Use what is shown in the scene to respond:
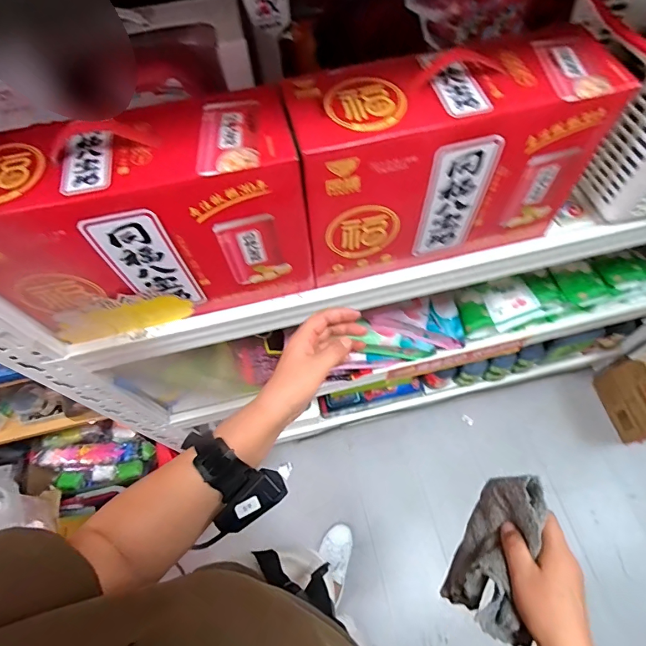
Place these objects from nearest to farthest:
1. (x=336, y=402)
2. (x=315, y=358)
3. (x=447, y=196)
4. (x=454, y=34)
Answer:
1. (x=315, y=358)
2. (x=447, y=196)
3. (x=454, y=34)
4. (x=336, y=402)

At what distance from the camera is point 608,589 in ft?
3.634

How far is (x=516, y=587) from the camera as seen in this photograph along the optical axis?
0.366 m

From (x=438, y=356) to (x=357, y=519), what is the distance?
63.4cm

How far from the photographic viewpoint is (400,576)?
3.814 feet

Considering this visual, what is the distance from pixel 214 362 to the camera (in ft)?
2.763

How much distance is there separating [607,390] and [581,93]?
3.845 feet

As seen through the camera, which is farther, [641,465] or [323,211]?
[641,465]

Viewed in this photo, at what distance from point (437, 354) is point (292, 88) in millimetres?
654

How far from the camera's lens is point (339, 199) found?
454mm

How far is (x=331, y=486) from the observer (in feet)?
4.185

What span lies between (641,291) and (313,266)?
81.6 cm

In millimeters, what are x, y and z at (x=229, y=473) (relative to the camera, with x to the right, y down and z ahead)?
(-91, 147, 394)

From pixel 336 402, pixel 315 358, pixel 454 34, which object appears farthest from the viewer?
pixel 336 402

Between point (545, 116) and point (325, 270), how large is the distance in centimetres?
31.0

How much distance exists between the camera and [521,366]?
1187 mm

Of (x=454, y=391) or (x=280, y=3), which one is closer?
(x=280, y=3)

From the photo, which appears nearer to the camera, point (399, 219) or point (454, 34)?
point (399, 219)

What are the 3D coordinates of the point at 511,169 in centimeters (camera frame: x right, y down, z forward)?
(22.0, -17.9, 46.7)

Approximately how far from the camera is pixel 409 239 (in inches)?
21.37

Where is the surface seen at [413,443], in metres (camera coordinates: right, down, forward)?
(0.294, 0.391, 1.301)

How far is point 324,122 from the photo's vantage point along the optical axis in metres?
0.411

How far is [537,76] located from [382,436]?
3.594 feet
